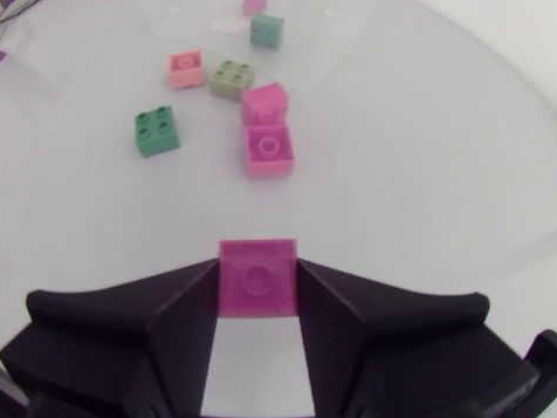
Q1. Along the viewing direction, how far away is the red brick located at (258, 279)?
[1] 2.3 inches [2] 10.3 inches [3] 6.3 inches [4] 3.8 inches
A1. 4

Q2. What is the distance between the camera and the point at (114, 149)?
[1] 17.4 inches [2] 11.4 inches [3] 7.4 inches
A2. 3

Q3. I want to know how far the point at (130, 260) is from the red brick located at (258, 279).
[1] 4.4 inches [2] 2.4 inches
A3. 1

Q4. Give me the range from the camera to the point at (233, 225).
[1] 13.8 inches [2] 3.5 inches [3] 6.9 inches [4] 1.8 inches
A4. 3

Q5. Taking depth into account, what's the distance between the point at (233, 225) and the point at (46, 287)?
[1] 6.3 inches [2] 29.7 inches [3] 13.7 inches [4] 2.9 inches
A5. 1

